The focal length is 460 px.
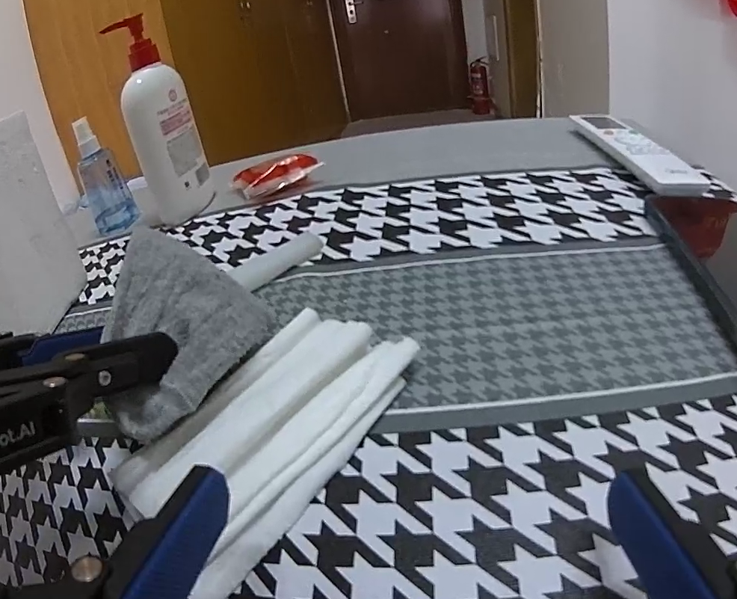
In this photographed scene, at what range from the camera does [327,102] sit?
3.118 meters

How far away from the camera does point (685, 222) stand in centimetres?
22.0

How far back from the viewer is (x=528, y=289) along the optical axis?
0.705ft

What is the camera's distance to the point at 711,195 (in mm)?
259

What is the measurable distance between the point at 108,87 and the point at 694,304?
1.701 metres

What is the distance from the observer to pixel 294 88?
2413mm

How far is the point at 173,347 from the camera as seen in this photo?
165 millimetres

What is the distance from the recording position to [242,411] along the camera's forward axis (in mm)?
164

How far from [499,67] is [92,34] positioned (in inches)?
99.36

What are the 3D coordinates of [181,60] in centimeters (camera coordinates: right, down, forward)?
(-63.0, -78.9, 127.4)

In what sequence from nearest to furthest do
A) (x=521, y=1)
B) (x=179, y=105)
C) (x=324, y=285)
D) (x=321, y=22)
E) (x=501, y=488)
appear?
(x=501, y=488), (x=324, y=285), (x=179, y=105), (x=521, y=1), (x=321, y=22)

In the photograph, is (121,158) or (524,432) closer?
(524,432)

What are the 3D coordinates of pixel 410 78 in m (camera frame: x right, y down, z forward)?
(0.307, -1.832, 3.476)

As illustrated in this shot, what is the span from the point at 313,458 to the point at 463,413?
2.24 inches

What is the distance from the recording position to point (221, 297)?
184 mm

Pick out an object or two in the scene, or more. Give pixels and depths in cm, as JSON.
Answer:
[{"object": "folded white cloth", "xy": [297, 398], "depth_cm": 16.7}, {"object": "small blue spray bottle", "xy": [103, 185], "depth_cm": 40.8}, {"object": "grey sock", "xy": [178, 308], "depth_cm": 17.5}, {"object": "worktop", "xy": [492, 547], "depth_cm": 11.8}, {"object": "white pump bottle", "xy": [167, 143], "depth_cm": 35.2}, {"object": "red packet", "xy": [275, 176], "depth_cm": 37.1}]

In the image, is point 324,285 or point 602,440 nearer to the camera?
point 602,440

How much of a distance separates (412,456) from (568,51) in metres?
1.641
